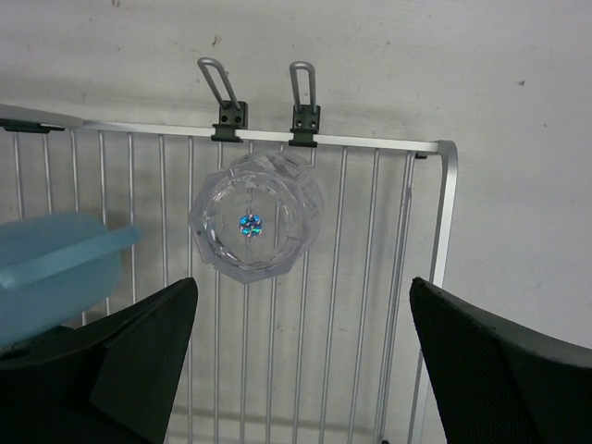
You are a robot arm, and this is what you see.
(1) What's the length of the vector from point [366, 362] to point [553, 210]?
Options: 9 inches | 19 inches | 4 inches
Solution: 9 inches
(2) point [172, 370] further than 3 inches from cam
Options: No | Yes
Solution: Yes
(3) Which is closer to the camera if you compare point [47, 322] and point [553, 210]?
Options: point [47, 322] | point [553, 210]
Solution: point [47, 322]
